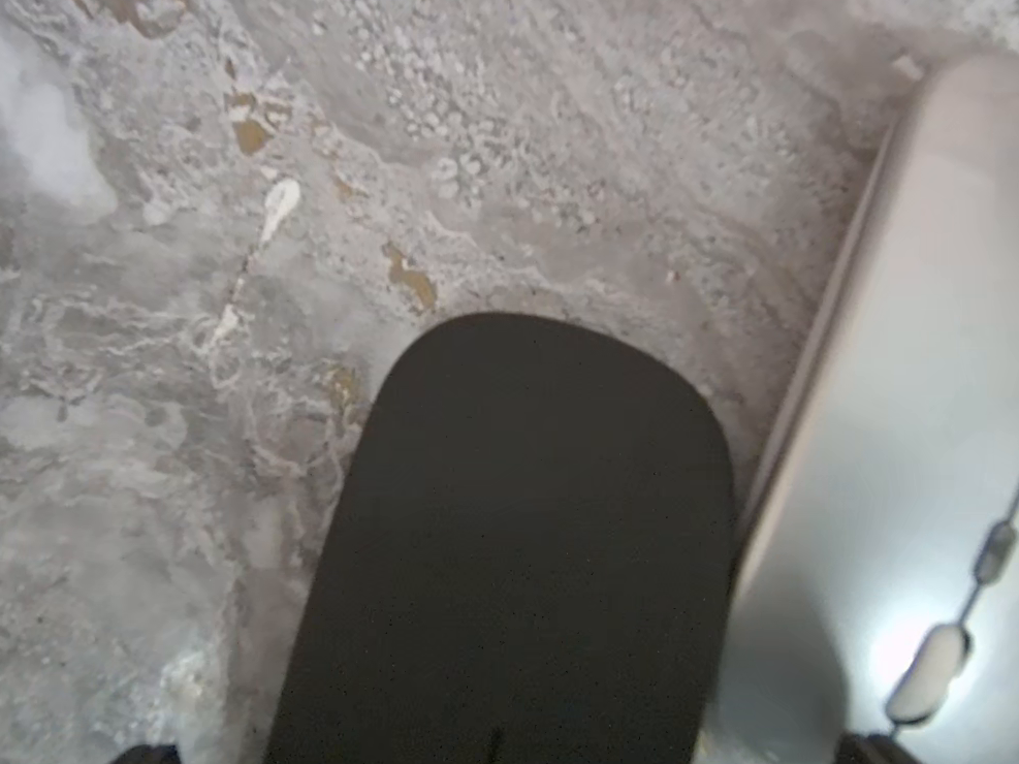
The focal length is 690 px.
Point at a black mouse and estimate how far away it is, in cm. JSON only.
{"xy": [486, 724], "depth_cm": 8.8}
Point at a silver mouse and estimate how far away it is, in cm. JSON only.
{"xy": [989, 431], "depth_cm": 9.4}
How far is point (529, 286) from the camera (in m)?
0.109
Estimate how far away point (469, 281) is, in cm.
10.8
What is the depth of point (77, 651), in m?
0.105
